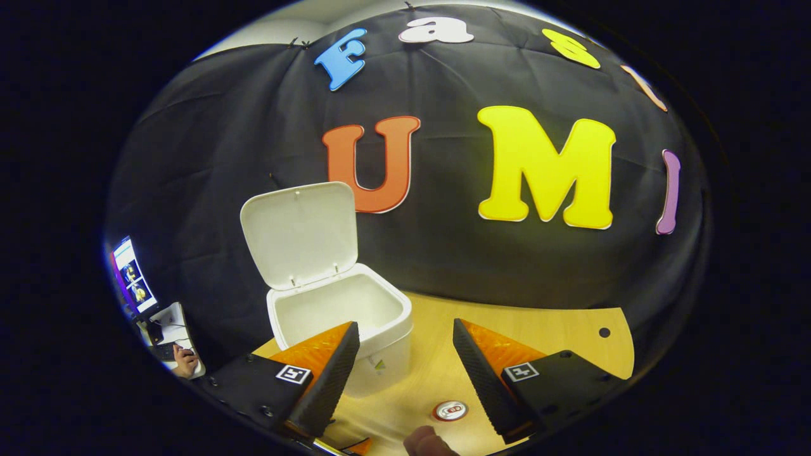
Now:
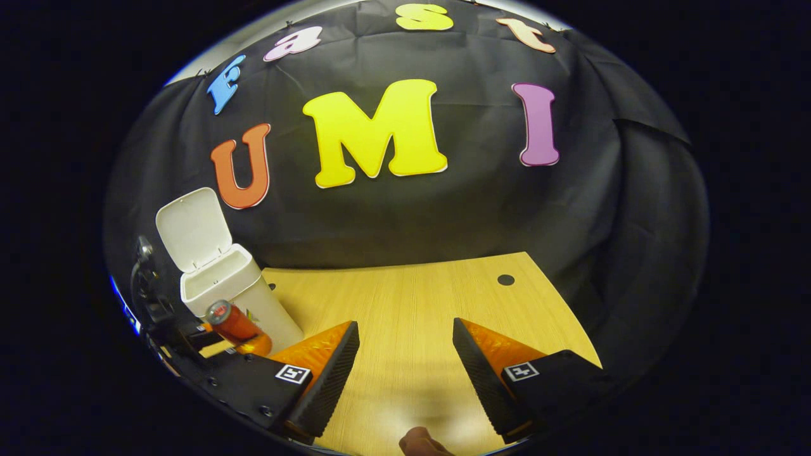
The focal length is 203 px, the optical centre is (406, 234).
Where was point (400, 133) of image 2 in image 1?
[583, 180]
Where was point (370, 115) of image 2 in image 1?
[557, 149]
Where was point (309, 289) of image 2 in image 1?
[421, 320]
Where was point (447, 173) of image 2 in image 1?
[607, 231]
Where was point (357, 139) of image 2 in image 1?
[540, 173]
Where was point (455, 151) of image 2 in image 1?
[619, 211]
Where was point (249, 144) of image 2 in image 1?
[387, 137]
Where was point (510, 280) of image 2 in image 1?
[607, 333]
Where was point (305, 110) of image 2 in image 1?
[481, 117]
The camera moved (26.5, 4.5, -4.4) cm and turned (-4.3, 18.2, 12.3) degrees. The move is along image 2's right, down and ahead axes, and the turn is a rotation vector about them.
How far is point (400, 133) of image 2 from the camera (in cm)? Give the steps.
In image 1: (583, 180)
Lens distortion: too large to triangulate
Depth by eye ≈ 45.8 cm
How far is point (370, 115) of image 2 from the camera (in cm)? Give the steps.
In image 1: (557, 149)
Lens distortion: too large to triangulate
Depth by eye ≈ 43.5 cm
